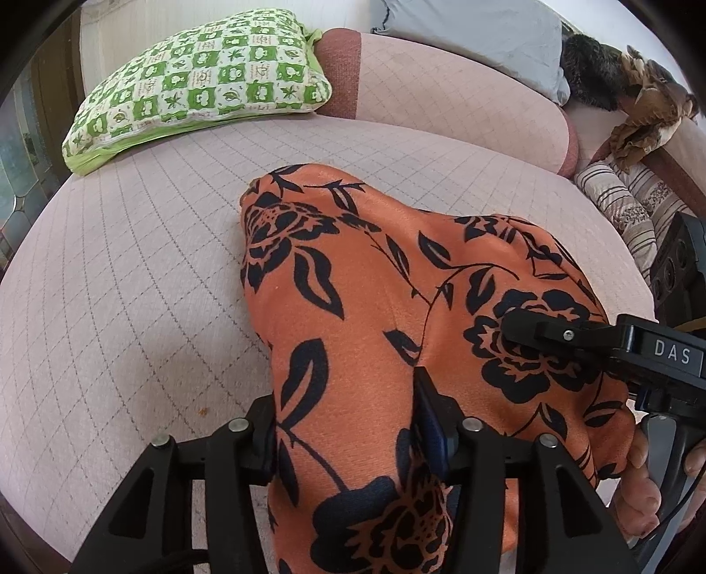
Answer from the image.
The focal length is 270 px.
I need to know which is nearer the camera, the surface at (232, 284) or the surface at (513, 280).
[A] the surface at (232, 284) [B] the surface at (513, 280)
B
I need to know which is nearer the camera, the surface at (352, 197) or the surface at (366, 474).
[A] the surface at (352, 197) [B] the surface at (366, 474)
B
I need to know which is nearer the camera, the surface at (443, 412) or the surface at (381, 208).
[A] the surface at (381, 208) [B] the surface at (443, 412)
B
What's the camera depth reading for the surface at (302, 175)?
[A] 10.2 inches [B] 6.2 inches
B
